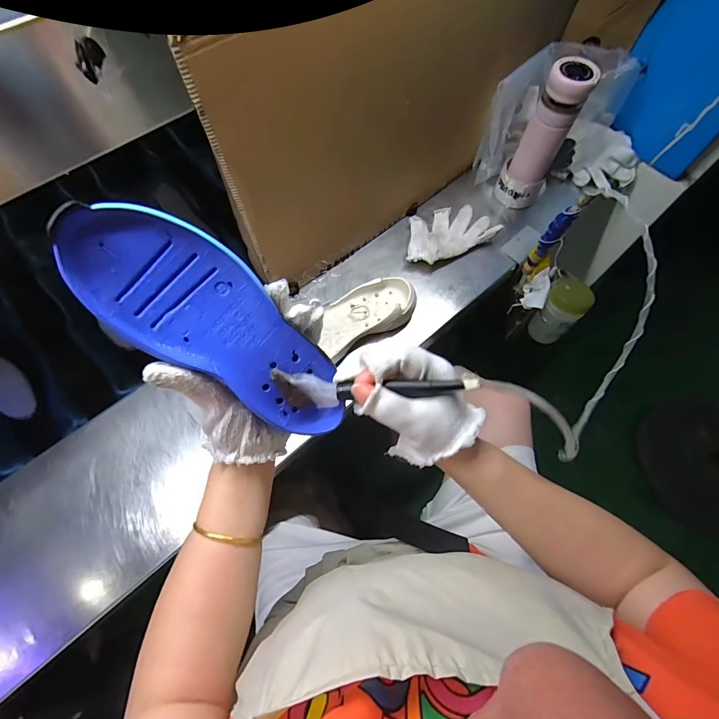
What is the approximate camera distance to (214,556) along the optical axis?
311mm

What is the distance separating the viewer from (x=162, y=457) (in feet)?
1.798

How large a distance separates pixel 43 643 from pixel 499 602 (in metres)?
0.569

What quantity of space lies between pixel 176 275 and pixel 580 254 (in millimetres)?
1143

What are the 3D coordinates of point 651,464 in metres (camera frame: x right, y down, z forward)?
(1.042, 0.376, 1.351)

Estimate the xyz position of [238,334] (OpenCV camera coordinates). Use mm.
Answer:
(-94, -19, 294)

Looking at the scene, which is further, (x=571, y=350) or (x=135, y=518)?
(x=571, y=350)

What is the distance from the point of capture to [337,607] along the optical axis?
235mm

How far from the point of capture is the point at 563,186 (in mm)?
778

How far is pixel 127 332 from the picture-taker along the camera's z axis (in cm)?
25.6

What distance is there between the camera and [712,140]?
68.2 cm

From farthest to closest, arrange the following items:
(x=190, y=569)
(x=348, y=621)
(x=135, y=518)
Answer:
(x=135, y=518)
(x=190, y=569)
(x=348, y=621)

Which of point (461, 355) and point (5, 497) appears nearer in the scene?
point (5, 497)

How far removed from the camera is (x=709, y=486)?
1389mm

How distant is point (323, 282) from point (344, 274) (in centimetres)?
4.1

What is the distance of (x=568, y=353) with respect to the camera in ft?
3.890

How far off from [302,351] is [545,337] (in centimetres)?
65.1

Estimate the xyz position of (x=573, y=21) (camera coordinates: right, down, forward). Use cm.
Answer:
(36.8, -58.2, 65.0)

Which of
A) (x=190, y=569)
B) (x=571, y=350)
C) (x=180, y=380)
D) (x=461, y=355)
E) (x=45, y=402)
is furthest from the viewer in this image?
(x=461, y=355)

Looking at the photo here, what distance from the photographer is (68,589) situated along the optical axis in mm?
487

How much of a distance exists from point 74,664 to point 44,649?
12.4 centimetres

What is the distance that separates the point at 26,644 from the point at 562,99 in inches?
40.97

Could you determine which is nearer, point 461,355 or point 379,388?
point 379,388
